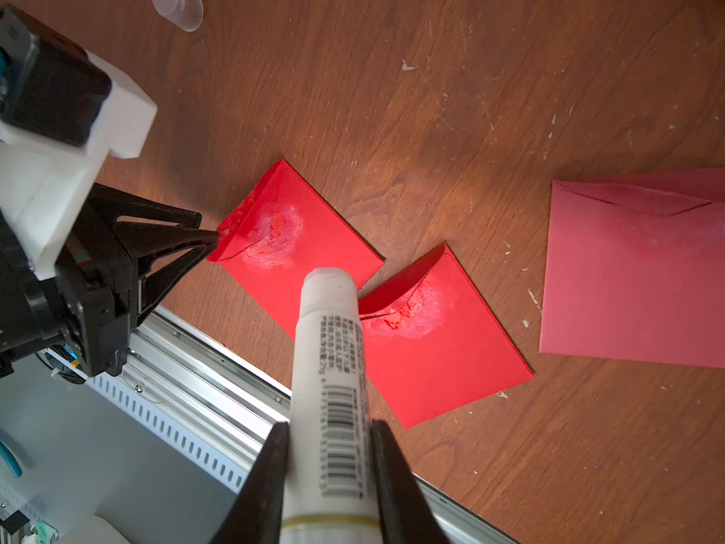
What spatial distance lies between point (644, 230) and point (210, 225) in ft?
1.004

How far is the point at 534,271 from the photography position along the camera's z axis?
0.702 feet

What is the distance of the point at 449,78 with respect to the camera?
196mm

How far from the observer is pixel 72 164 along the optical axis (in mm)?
118

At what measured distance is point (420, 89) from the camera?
20.1cm

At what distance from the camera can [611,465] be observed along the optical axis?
0.236 metres

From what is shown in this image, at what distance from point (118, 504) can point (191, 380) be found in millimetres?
263

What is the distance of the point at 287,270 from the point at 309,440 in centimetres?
19.0

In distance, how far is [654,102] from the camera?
180 mm

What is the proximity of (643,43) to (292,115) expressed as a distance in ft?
0.678

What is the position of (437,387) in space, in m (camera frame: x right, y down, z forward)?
(0.058, 0.085, 0.250)

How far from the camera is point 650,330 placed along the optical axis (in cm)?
20.8

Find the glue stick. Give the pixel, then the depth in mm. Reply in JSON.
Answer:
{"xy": [331, 358], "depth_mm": 91}

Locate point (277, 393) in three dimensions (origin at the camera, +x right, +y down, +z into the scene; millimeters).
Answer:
(-85, 112, 297)

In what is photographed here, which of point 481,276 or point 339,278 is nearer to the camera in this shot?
point 339,278

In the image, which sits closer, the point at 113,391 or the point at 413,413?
the point at 413,413

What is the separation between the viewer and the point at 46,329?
138mm

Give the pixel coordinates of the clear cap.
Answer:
(177, 11)

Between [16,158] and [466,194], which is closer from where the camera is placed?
[16,158]
